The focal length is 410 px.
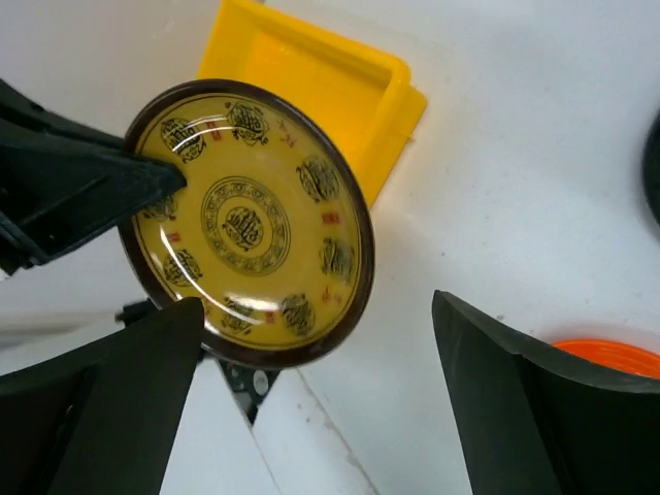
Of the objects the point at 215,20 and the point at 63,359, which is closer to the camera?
the point at 63,359

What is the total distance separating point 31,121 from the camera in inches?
8.00

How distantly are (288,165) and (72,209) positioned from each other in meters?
0.119

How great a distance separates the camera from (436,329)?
0.146 m

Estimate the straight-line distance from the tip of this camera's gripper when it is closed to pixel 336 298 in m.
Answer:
0.050

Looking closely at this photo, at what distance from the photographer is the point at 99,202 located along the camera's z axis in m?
0.211

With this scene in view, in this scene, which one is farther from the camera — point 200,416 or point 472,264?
point 200,416

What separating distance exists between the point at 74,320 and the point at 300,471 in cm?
55.2

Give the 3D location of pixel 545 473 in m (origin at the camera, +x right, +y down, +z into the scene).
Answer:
(0.038, 0.040, 0.073)

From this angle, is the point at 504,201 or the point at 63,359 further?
the point at 504,201

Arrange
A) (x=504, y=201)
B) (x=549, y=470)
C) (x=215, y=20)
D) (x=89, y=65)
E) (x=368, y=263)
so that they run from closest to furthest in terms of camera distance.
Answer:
(x=549, y=470), (x=368, y=263), (x=504, y=201), (x=89, y=65), (x=215, y=20)

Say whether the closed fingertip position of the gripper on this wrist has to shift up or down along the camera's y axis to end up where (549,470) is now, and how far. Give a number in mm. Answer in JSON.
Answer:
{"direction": "down", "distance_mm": 20}

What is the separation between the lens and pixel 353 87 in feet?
1.437

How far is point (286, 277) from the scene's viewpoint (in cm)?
21.3

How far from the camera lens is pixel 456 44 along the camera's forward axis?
352 millimetres

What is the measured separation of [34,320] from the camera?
711 mm

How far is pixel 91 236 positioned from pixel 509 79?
312 mm

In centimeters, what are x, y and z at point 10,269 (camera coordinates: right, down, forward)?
(-16.1, 1.0, 20.2)

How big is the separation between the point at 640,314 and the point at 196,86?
0.919 feet

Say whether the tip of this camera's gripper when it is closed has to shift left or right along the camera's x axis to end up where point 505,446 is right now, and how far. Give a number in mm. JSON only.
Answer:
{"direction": "right", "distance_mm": 43}

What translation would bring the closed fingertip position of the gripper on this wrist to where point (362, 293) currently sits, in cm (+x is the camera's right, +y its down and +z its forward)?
(1.9, 0.0, 3.7)

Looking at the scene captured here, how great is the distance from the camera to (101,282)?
74.3 centimetres

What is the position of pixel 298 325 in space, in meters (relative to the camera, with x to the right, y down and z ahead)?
(-0.018, 0.039, 0.214)

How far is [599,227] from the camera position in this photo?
0.265m

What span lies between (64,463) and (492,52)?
1.210 ft

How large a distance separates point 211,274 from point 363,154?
17.4cm

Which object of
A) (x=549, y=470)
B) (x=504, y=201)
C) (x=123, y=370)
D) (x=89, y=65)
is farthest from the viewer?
(x=89, y=65)
